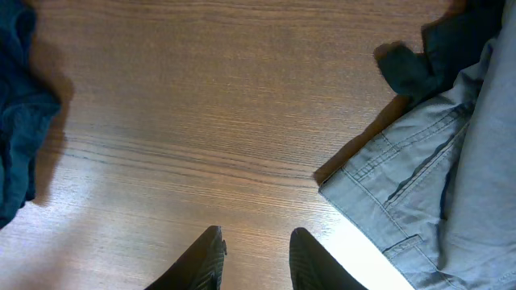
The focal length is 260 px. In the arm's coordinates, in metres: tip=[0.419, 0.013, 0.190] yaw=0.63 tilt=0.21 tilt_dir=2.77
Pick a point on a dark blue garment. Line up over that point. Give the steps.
Dark blue garment: at (29, 104)
Spot straight below the gripper: (277, 131)
Error right in the picture ≈ -0.278 m
Error up in the picture ≈ 0.026 m
Picture right, in the arm's axes = (cos(yaw), sin(yaw)) = (cos(0.63), sin(0.63)) = (0.808, 0.589)
Picture up, in the arm's axes = (-sin(yaw), cos(yaw)) = (-0.589, 0.808)
Move = error right × picture right + error up × picture up = -0.278 × (0.808, 0.589) + 0.026 × (-0.589, 0.808) = (-0.240, -0.143) m
New position = tip + move = (0.419, 0.013) + (-0.240, -0.143) = (0.179, -0.130) m
Length of the move = √((-0.240)² + (-0.143)²) = 0.279 m
Lined up already (within 0.02 m)? 0.279 ≥ 0.02, so no
